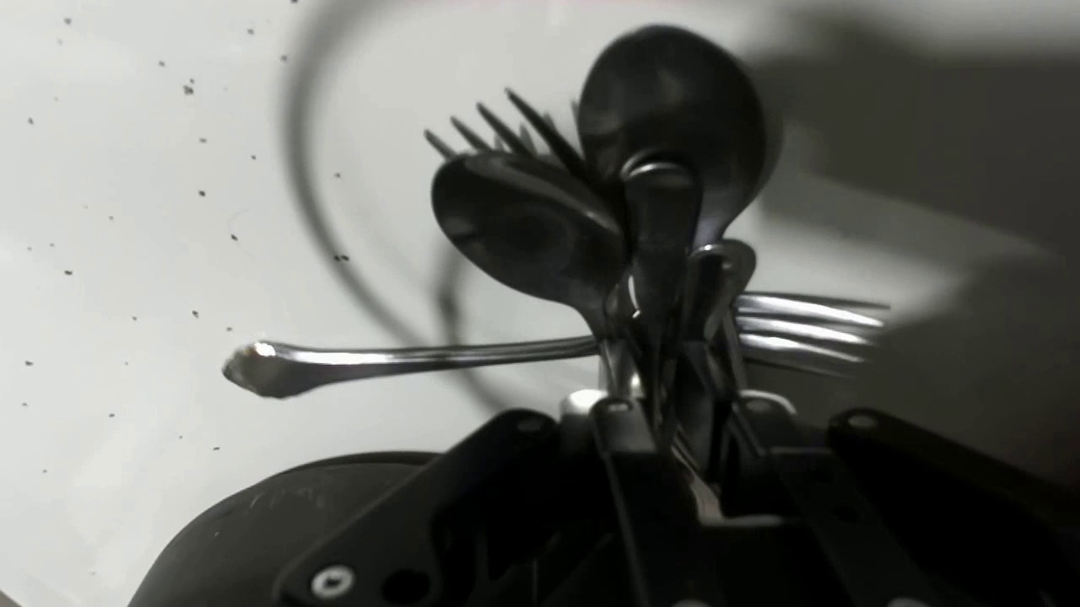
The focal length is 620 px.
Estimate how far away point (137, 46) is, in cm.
13.4
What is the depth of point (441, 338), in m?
0.178
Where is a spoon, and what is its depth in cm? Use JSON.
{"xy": [523, 217], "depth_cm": 14.5}
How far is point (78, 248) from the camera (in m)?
0.162
